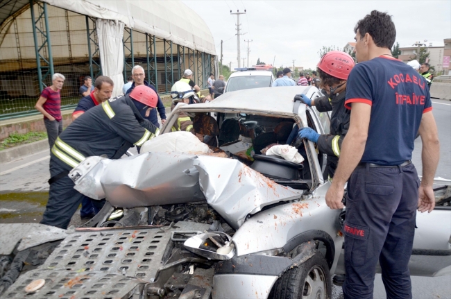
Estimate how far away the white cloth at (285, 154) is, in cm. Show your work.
Edges: (267, 149), (304, 159)
Real span ≈ 29.8 cm
Span in pixels = √((304 - 267)² + (159 - 149)²) = 38 px
Focal length ≈ 340 px
Depth = focal length × real span / span in pixels = 340 × 29.8 / 38 = 266.6 cm
